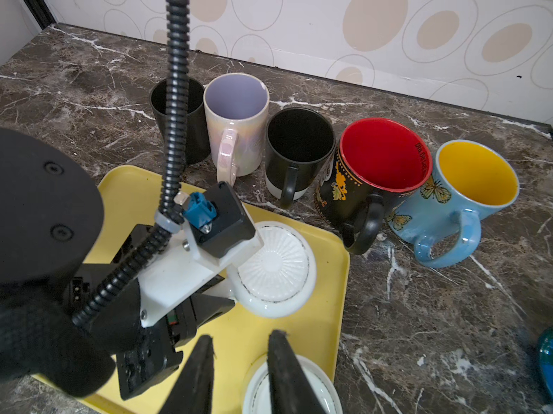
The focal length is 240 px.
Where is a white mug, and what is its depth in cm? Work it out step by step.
Location: (236, 94)
Edges: (208, 132), (265, 124)
Size in pixels = sqrt((265 - 208)**2 + (132 - 124)**2) = 58 px
True size ~ 7.8 cm
Depth = focal length * true size / size in pixels = 240 * 7.8 / 58 = 32.3 cm
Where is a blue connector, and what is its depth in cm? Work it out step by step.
Location: (200, 213)
Edges: (189, 201), (210, 222)
Size in pixels = sqrt((210 - 189)**2 + (222 - 201)**2) = 30 px
True size ~ 1.7 cm
Depth = focal length * true size / size in pixels = 240 * 1.7 / 30 = 13.6 cm
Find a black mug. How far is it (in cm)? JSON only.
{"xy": [299, 133], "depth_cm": 34.2}
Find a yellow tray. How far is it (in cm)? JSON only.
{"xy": [130, 186], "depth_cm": 37.6}
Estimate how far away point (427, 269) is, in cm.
32.7
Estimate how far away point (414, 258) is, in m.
0.335
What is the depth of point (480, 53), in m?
0.428
